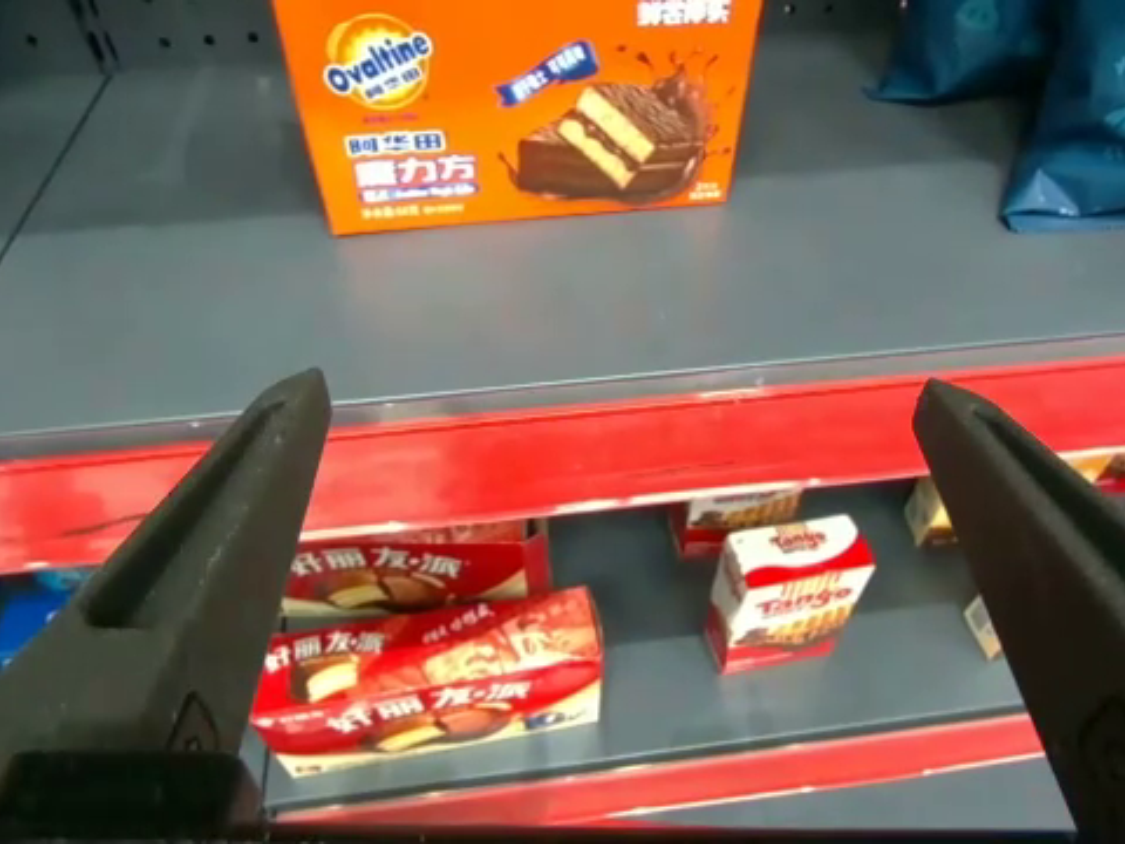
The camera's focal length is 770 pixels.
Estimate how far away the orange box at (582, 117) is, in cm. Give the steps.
Physical span ≈ 17.4 cm
Edges: (301, 117), (739, 117)
Span in pixels = 739 - 301 = 438 px
Distance = focal length × physical span / span in pixels = 770 × 17.4 / 438 = 30.6 cm
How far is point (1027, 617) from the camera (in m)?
0.09
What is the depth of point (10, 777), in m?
0.06
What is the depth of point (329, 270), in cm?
31.3
